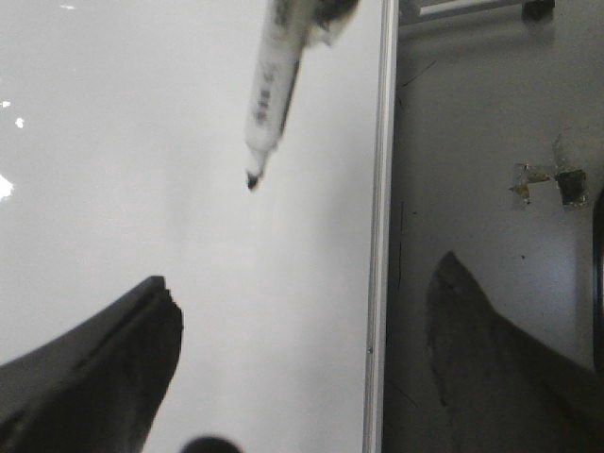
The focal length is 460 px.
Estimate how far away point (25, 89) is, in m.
0.332
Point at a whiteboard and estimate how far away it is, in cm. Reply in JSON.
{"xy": [125, 94], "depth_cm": 32.0}
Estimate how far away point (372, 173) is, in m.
0.387
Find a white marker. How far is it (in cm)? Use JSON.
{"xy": [288, 19], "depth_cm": 13.4}
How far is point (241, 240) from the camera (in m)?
0.327
